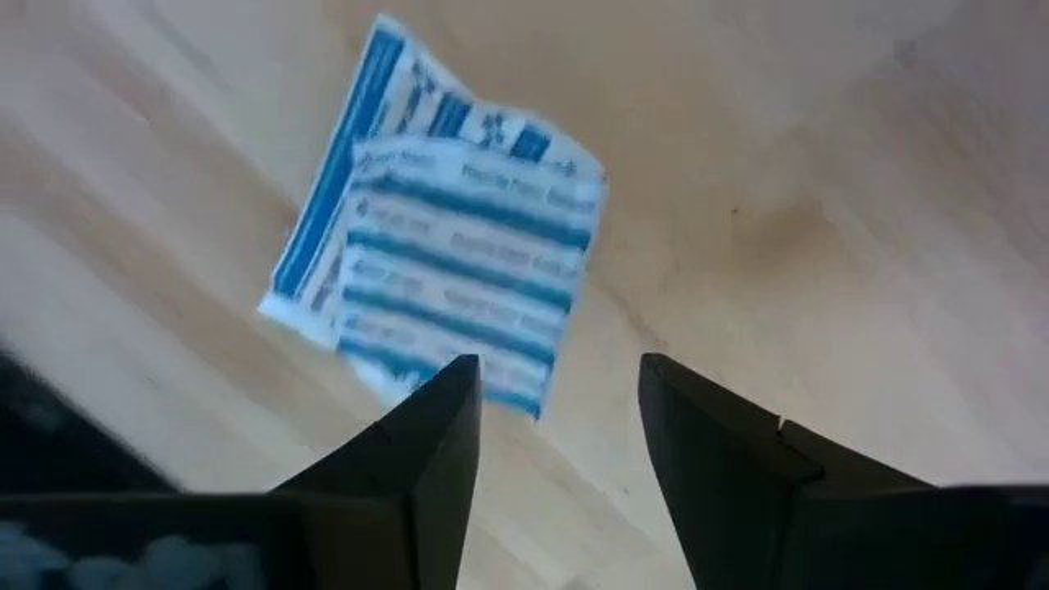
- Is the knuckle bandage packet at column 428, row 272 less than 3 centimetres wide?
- no
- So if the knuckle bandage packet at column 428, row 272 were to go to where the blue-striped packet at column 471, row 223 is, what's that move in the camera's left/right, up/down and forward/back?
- right: 1.1 centimetres, then up: 1.1 centimetres, then back: 0.8 centimetres
